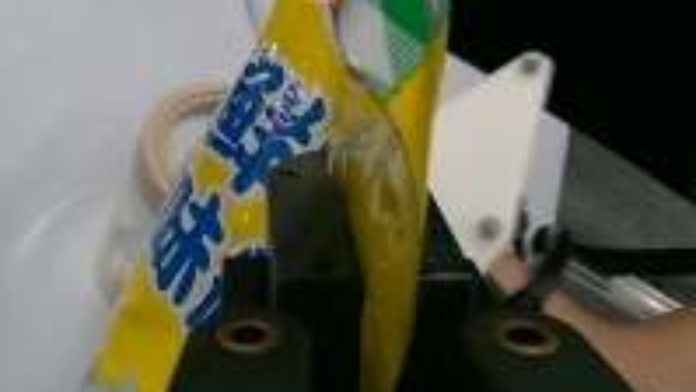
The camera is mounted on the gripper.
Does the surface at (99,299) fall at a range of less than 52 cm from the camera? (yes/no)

yes

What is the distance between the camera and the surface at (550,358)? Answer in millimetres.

73 mm from the camera.

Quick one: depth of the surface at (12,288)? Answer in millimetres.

Its depth is about 324 mm.

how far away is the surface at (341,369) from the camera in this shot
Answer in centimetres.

Around 8.4 cm.

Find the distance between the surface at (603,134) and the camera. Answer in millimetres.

It's about 1451 mm away.

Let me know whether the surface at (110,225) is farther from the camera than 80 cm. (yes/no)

no

